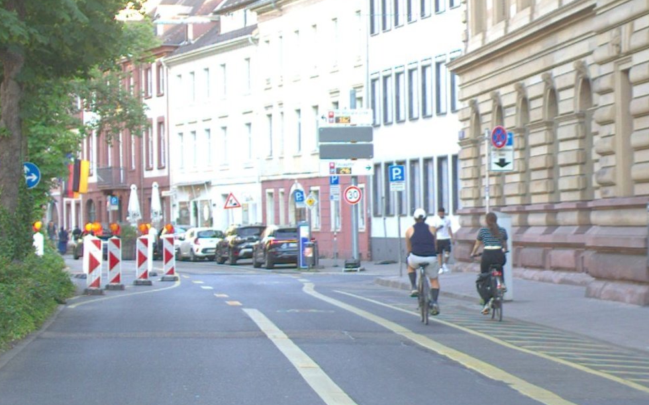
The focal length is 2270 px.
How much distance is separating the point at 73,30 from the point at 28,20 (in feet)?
21.5

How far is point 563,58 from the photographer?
5040cm

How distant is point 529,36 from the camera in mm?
52977

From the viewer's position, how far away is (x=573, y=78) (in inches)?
1942

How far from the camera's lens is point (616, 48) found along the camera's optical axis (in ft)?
149

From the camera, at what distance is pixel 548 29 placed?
5132 cm

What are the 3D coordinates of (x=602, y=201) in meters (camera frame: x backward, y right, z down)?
(-46.69, 5.73, -0.03)

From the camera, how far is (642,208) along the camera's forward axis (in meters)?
38.6

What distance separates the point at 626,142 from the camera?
3988cm

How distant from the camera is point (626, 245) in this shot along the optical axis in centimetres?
3981

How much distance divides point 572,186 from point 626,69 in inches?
411

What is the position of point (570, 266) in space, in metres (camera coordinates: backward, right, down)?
(-49.24, 5.36, 1.37)

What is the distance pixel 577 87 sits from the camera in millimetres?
49822

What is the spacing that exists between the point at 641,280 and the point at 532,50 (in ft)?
55.3

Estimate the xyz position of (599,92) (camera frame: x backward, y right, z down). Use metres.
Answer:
(-46.83, 5.68, -2.26)

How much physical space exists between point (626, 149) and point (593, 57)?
24.6 feet
